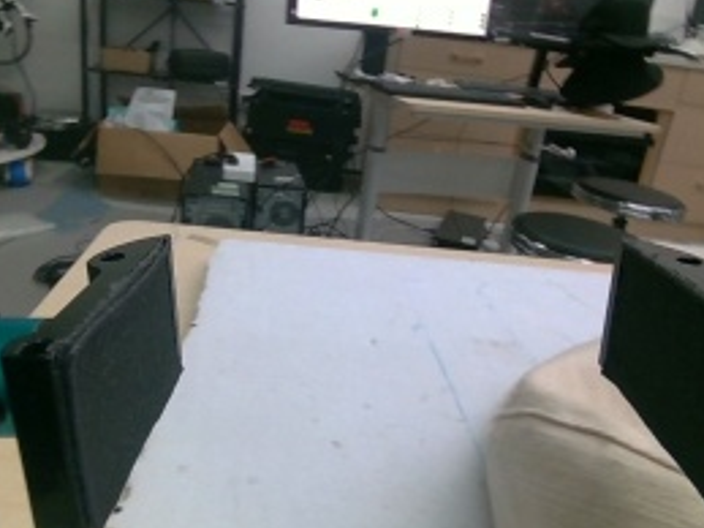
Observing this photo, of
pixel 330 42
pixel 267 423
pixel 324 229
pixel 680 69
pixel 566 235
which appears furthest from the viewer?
pixel 330 42

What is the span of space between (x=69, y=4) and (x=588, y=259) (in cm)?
272.0

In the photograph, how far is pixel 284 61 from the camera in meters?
2.992

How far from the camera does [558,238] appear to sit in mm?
1313

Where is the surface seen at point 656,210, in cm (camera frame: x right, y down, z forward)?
(86.2, -15.1, 168.8)

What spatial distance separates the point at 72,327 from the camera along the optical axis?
6.9cm

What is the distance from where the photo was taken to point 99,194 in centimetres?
245.1

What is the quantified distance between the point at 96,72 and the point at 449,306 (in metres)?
2.935

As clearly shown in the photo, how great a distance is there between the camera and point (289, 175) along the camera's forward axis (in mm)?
1835

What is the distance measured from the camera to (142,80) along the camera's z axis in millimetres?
2862

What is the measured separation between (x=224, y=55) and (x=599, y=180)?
1.830 meters

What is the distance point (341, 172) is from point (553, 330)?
8.372 feet

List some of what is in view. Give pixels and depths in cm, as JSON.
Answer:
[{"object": "cap", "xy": [574, 491], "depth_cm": 15.0}]

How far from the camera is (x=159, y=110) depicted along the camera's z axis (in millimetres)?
2455

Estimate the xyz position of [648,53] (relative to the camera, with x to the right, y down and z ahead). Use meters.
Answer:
(0.811, -0.578, 1.613)

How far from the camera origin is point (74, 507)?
0.226 feet

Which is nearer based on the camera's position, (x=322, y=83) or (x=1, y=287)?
(x=1, y=287)

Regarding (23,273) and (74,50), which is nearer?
(23,273)
